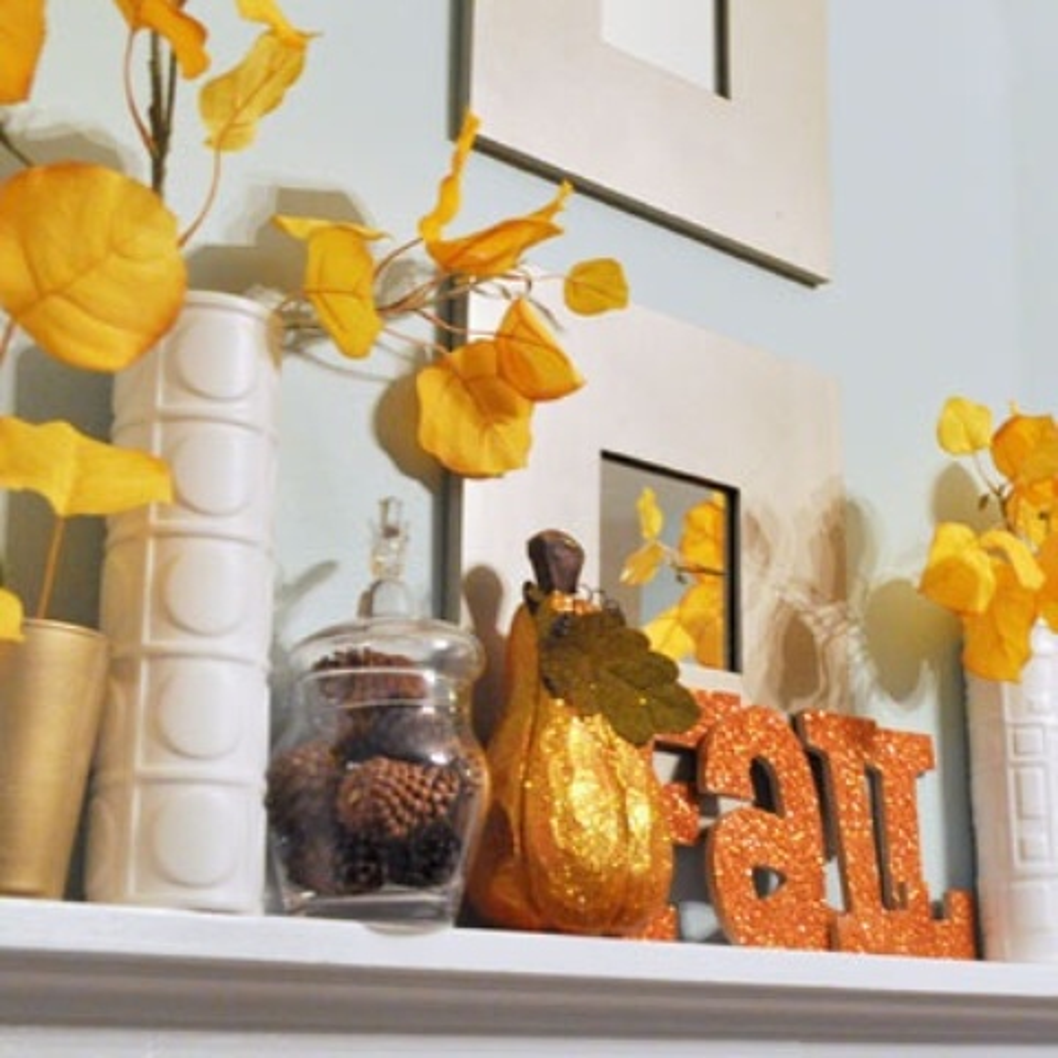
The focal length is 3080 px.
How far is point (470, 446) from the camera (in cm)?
162.3
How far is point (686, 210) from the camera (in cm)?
187.6
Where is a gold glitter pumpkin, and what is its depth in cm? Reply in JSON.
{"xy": [565, 816], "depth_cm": 156.1}
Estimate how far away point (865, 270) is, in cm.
202.8
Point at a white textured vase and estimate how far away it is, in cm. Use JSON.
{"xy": [192, 624], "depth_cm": 144.5}
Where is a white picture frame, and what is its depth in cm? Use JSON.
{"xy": [682, 435], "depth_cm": 182.3}
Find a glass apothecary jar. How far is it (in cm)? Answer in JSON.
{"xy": [378, 772], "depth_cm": 146.8}
